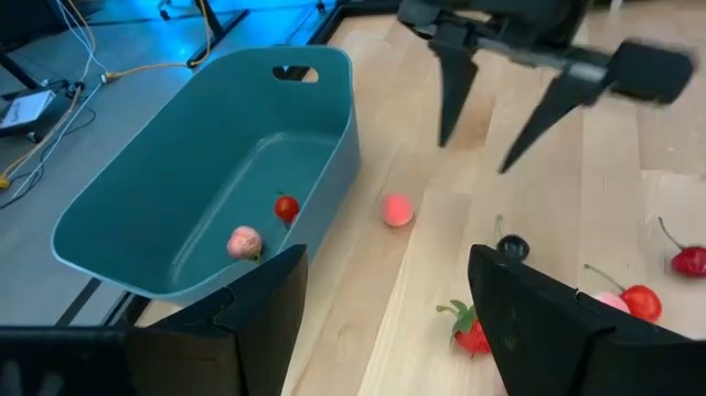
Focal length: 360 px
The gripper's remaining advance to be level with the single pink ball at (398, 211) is 221 millimeters.
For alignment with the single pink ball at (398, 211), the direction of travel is right.
